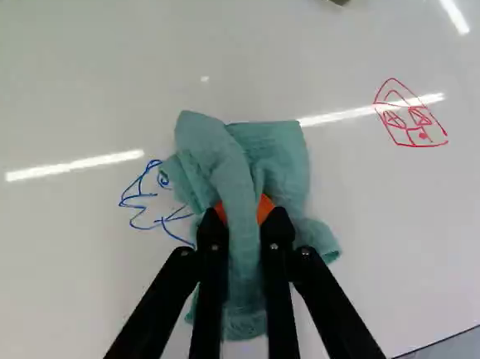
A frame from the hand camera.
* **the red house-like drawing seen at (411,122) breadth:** 9.4 centimetres
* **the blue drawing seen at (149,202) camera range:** 21.6 centimetres
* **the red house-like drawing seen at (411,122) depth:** 24.0 centimetres
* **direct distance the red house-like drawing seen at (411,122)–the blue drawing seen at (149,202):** 32.4 centimetres
